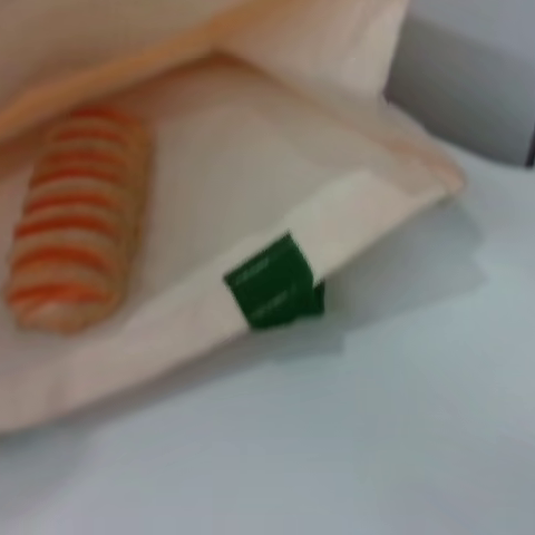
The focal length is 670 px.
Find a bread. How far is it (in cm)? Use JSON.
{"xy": [76, 215], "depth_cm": 34.2}
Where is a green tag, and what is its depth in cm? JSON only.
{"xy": [275, 281], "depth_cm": 31.0}
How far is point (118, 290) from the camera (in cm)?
33.6
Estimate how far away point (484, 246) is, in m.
0.33
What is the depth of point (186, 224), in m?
0.37
